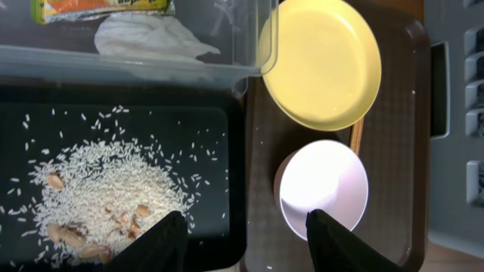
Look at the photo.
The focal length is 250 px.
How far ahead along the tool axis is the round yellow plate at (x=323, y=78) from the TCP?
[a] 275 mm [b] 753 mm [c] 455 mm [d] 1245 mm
a
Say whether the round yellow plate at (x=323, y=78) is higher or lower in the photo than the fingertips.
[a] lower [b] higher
b
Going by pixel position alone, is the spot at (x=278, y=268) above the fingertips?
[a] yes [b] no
b
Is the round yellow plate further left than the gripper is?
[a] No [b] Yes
a
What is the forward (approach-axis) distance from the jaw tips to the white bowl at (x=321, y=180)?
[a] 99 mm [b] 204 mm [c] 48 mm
b
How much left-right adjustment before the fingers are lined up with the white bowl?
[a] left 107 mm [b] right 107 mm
b
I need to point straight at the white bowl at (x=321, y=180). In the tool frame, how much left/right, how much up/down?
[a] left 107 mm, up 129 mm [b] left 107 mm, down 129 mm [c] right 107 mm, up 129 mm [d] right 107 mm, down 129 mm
d
